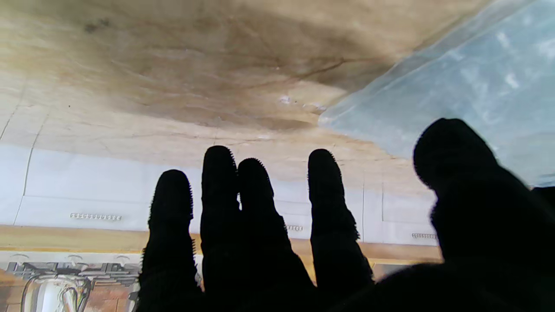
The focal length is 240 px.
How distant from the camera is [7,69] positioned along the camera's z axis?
0.435 feet

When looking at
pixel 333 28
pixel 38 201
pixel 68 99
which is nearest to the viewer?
pixel 333 28

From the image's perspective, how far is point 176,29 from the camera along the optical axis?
0.09 metres

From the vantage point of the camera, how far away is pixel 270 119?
0.16 meters

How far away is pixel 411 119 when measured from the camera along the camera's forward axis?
0.13 meters

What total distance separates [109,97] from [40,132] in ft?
0.74

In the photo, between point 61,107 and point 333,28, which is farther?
point 61,107

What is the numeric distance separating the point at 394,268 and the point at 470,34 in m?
0.60

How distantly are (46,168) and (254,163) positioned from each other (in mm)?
494

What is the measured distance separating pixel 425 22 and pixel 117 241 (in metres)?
0.53

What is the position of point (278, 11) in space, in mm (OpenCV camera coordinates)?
(0, -45, 75)

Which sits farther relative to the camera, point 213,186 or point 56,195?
point 56,195

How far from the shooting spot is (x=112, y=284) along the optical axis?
412 mm

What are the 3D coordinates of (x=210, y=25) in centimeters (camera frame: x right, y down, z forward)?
(-2.3, -4.6, 8.3)

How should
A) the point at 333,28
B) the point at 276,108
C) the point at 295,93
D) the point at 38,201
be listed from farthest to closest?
the point at 38,201
the point at 276,108
the point at 295,93
the point at 333,28

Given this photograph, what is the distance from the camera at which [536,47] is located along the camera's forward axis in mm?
75

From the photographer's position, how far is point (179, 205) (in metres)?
0.10

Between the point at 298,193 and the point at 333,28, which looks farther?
the point at 298,193

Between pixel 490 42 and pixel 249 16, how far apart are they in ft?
0.26

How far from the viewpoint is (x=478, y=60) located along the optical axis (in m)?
0.08

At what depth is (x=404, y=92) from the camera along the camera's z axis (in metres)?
0.11

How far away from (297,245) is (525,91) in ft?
1.55

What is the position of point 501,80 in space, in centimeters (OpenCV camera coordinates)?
(9.0, -3.0, 9.4)
